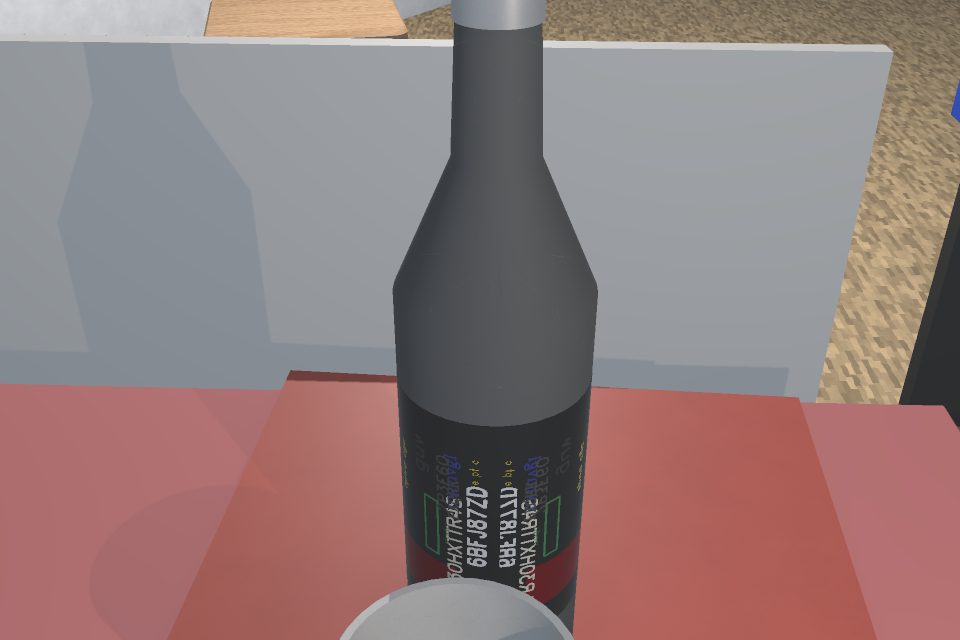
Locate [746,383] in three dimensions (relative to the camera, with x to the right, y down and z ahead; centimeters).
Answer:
(24.6, 5.9, 89.9)

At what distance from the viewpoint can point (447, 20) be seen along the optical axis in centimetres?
400.5

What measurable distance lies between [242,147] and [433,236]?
50.9 centimetres

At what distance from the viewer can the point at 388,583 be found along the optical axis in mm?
483

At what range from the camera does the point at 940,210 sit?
242.2cm

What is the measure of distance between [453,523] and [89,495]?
10.44 inches

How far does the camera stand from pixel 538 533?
1.244 feet

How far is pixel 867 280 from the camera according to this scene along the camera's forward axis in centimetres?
211.1

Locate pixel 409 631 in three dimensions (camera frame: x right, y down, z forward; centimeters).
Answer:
(-2.5, 11.0, 34.3)

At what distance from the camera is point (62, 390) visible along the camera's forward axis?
62.6 centimetres

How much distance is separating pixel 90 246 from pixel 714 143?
0.54m

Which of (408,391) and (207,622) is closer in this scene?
(408,391)

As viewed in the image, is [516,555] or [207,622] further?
[207,622]

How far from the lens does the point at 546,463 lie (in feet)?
1.19

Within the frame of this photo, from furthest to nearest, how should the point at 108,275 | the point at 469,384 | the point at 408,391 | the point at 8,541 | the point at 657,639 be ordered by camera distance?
1. the point at 108,275
2. the point at 8,541
3. the point at 657,639
4. the point at 408,391
5. the point at 469,384

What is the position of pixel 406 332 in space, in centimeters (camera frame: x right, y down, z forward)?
(-2.6, 0.4, 34.7)

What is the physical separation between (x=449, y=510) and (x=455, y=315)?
0.09 meters

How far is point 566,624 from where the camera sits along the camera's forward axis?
42.7 centimetres

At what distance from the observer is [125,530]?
1.695 feet

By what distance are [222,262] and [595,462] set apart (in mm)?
433

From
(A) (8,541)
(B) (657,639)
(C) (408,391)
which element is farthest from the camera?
(A) (8,541)

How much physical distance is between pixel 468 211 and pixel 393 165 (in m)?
0.49
